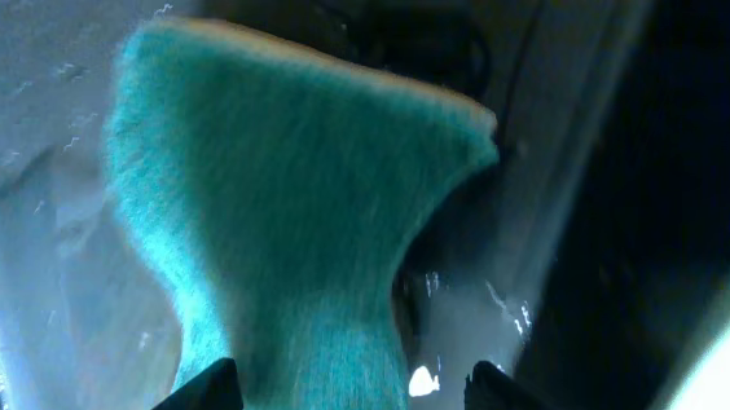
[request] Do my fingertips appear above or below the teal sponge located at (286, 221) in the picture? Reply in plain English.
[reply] In the picture, the fingertips are below the teal sponge located at (286, 221).
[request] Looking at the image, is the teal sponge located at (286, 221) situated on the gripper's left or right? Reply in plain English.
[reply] I'd say left.
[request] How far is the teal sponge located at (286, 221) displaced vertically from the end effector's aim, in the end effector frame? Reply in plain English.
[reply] 1.6 inches up in the tool frame.
